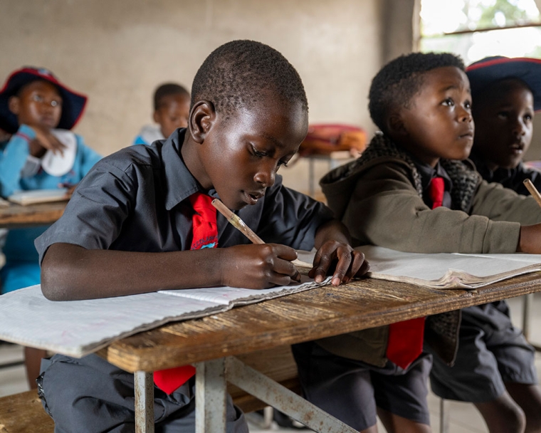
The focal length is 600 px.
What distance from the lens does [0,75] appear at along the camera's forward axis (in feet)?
13.7

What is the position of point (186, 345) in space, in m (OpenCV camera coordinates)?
(-0.10, 0.15, 0.69)

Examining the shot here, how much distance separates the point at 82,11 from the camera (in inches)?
178

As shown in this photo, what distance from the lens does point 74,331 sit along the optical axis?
741mm

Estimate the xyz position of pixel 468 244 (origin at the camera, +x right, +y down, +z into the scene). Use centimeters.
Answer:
(42, 6, 128)

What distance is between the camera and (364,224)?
1.42 meters

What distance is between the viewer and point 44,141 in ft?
9.41

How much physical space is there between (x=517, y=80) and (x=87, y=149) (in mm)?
2049

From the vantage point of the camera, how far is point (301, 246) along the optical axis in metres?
1.39

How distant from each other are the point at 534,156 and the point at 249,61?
1429 mm

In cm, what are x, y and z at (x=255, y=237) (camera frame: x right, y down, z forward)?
(-3, 4, 108)

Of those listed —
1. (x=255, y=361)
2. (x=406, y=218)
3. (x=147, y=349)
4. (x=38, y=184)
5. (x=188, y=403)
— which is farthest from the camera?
(x=38, y=184)

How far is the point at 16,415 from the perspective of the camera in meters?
1.22

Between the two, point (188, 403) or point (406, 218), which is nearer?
point (188, 403)

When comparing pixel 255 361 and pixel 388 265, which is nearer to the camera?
pixel 388 265

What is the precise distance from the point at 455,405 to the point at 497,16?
12.3 feet

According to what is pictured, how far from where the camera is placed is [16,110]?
2.96m

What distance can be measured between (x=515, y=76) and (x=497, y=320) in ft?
2.40

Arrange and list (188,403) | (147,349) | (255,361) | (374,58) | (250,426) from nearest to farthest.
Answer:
(147,349) < (188,403) < (255,361) < (250,426) < (374,58)

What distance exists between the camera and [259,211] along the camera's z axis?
1331 mm

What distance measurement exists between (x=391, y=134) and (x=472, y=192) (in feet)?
0.88

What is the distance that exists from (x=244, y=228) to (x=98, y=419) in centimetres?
40

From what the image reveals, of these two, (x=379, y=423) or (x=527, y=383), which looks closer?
(x=527, y=383)
